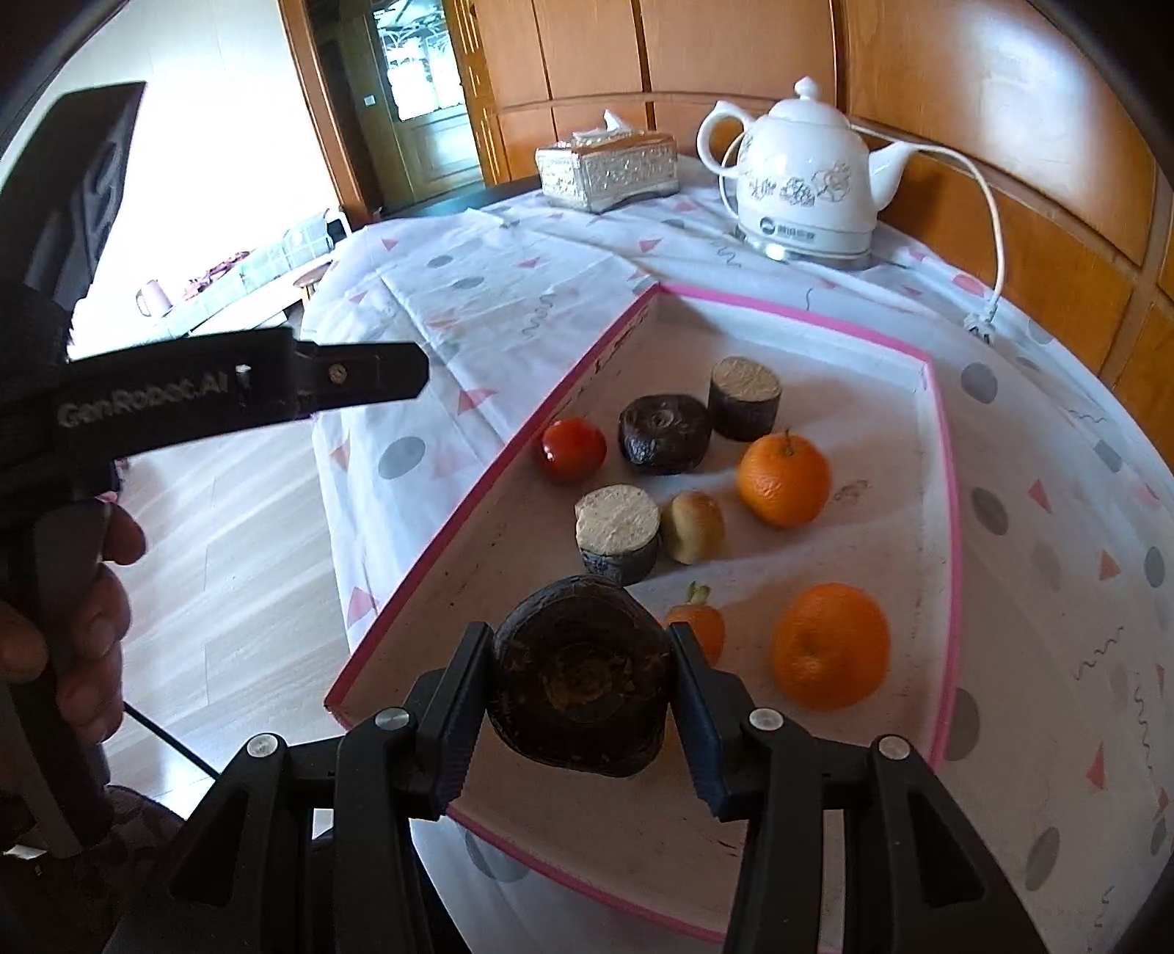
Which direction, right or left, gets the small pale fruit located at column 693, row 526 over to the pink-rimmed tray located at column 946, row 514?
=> right
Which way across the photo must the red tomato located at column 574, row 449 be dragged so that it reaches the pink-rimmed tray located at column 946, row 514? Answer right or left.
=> right
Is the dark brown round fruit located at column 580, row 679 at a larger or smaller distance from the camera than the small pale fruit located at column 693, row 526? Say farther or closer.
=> closer
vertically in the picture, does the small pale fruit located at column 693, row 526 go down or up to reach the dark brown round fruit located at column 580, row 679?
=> down
